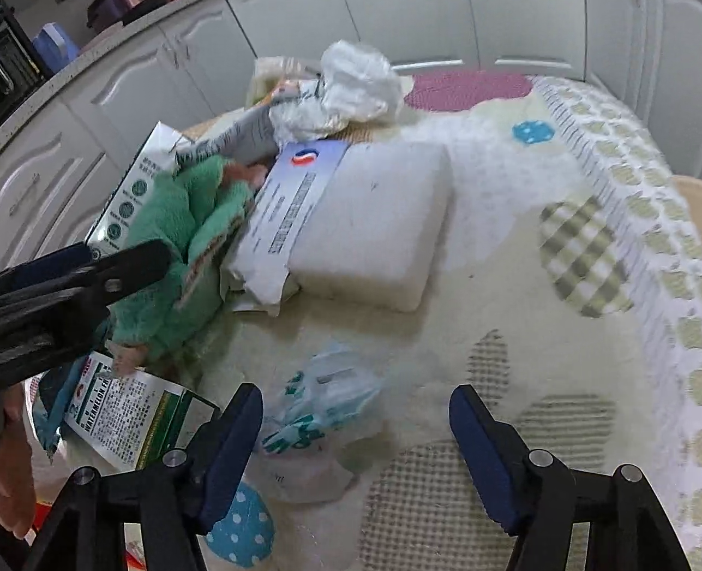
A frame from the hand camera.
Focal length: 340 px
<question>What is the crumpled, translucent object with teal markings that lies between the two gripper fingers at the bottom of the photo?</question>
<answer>It appears to be a crumpled piece of thin plastic, such as a bag or wrapper.</answer>
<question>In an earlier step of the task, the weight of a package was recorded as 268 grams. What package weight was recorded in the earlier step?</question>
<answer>The recorded package weight was 268 grams.</answer>
<question>Next: point [519, 352] or point [390, 569], which is closer to the camera? Format: JSON</question>
<answer>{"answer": "point [390, 569]"}</answer>
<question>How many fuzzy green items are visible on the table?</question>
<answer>There is one fuzzy green item visible on the table.</answer>
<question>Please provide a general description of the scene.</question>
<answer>The photo shows a table covered with a patterned cloth, on which packages, crumpled plastic and a green cloth-like item are gathered. Dark gripper fingers extend into view from the left and bottom edges. Pale cabinets stand in the background.</answer>
<question>What's the camera's distance to the tabletop at [510, 310] (inches)? Format: JSON</question>
<answer>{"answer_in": 5.2}</answer>
